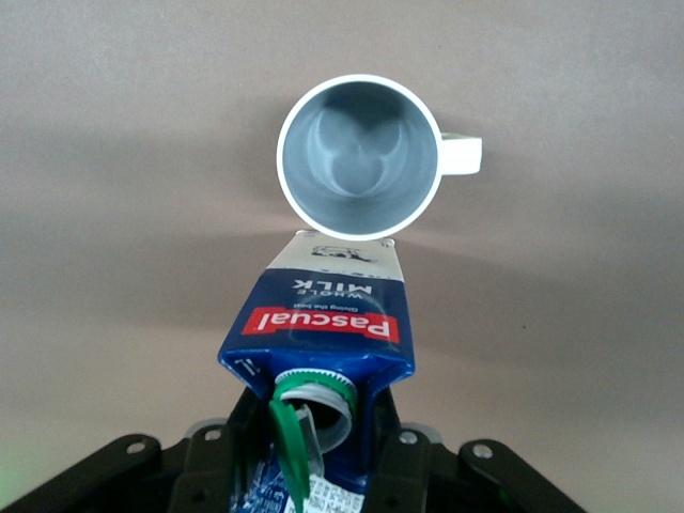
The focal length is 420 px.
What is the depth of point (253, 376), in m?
0.142
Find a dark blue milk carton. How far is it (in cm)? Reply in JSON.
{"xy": [322, 322], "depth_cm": 15.7}
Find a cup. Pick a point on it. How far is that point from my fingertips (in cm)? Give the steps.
Where the fingertips would meet: at (319, 417), depth ≈ 16.4 cm
Cup: at (358, 155), depth ≈ 29.3 cm
Forward = object depth - fingertip depth = 29.3 - 16.4 = 12.9 cm
Right of the fingertips ≈ 2.0 cm
Down from the fingertips ≈ -13.7 cm
Straight-line distance = sqrt(forward^2 + right^2 + down^2) = sqrt(12.9^2 + 2.0^2 + (-13.7)^2) = 18.9 cm
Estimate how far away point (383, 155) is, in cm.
29.1
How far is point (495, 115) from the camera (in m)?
0.284
